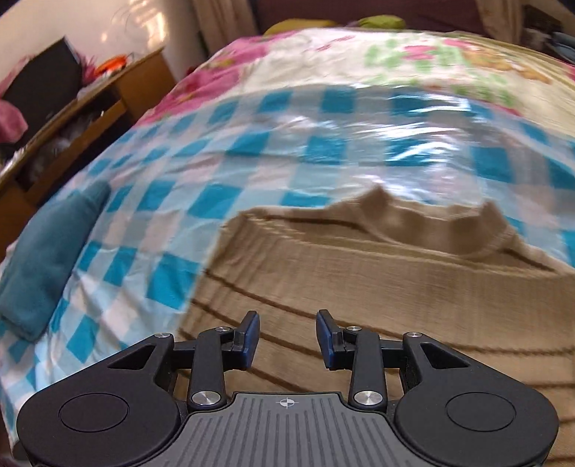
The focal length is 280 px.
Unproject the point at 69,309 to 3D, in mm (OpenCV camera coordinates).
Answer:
(-323, 105, 301)

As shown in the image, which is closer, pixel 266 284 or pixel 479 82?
pixel 266 284

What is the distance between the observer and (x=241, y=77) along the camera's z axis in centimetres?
65.8

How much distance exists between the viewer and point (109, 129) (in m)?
1.041

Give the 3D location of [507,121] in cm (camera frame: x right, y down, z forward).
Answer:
(32.7, -17.5, 29.1)

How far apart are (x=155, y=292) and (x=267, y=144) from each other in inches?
9.70

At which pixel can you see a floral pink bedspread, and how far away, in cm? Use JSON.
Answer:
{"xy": [325, 57], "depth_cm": 61.2}

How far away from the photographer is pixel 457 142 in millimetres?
297

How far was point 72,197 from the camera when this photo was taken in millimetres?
392

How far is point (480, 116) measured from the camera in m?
0.299

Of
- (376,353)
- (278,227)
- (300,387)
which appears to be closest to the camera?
(376,353)

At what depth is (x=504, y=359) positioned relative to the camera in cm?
14.1

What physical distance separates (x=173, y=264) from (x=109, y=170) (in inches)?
15.41

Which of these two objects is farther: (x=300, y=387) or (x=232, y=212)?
(x=232, y=212)

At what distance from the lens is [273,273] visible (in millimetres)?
234

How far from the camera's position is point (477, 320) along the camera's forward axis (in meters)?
0.166

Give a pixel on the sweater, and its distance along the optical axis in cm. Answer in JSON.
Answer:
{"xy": [380, 291], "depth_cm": 20.8}

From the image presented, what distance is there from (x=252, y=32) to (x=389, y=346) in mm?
2331

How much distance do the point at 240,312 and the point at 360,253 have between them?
11.2 centimetres
